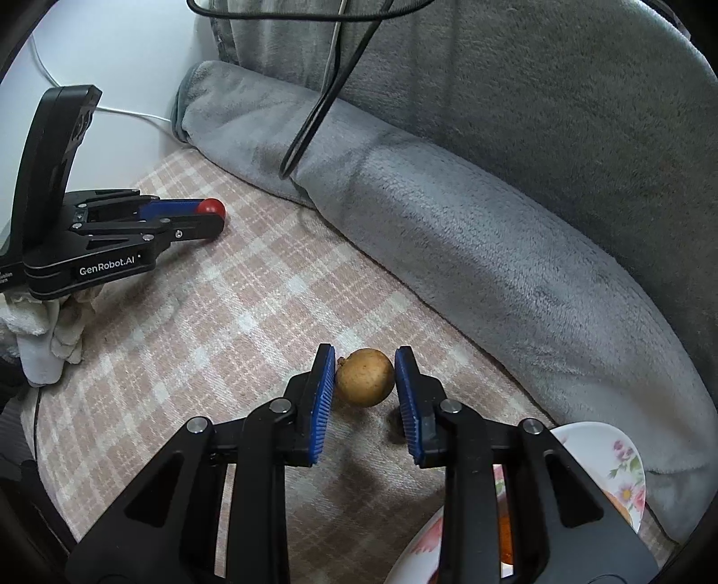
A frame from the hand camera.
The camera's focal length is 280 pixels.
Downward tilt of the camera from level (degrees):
63 degrees
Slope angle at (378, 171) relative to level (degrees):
42 degrees
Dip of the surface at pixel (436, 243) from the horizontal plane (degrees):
77 degrees
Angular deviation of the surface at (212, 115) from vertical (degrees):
37 degrees
